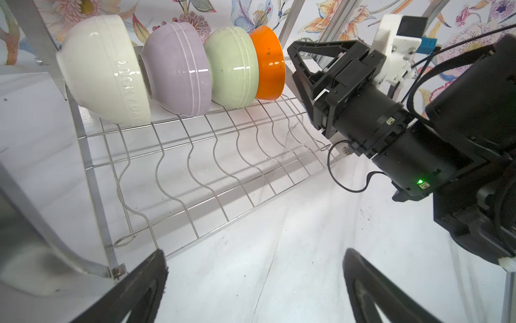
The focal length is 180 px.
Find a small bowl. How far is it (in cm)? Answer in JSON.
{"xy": [97, 62], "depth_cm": 17.0}
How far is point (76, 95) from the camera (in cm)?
18.3
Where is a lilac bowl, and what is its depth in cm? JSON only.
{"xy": [174, 65], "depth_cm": 20.7}
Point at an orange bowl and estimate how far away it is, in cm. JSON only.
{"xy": [267, 46], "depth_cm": 28.2}
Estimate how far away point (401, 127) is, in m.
0.17
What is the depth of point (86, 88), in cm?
17.7
